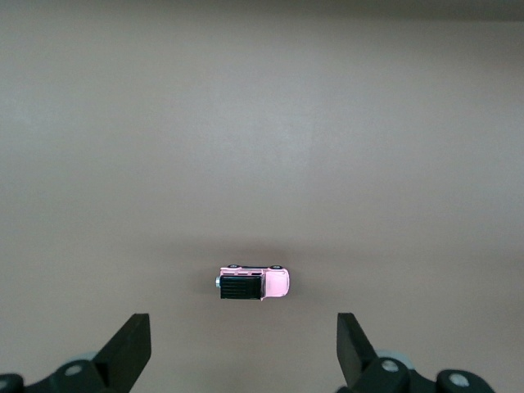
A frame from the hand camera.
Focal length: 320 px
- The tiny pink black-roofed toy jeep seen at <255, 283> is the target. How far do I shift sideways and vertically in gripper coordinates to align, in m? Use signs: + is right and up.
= (-0.007, -0.115)
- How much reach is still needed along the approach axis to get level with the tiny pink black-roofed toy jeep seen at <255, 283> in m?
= 0.375
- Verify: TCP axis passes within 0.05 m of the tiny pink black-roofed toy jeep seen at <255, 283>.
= no
